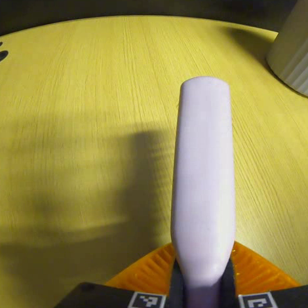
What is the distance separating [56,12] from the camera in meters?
0.281

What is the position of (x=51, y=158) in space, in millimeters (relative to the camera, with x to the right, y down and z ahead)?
(-106, 6, 198)

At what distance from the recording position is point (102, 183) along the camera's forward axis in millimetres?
194

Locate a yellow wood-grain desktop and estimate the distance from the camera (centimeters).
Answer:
[56, 136], 21.0 centimeters

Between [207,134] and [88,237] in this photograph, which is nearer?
[207,134]

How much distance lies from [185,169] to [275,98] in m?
0.265

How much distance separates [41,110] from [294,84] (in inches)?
15.85

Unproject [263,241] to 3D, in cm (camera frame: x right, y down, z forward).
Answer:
(10.8, 10.6, 17.9)

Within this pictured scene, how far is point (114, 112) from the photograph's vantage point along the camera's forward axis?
23.1 centimetres

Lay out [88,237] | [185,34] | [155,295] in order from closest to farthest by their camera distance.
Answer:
[155,295] → [88,237] → [185,34]

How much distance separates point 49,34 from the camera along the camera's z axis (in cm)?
29.1

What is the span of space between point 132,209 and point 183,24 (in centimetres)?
39.2

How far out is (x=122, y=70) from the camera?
10.37 inches

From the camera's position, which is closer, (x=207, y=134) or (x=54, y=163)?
(x=207, y=134)

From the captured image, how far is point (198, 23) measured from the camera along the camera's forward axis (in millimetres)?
359

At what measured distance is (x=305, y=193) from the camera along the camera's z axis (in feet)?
0.692

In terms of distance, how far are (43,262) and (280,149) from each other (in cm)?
31.1

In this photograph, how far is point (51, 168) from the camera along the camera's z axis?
0.634 feet
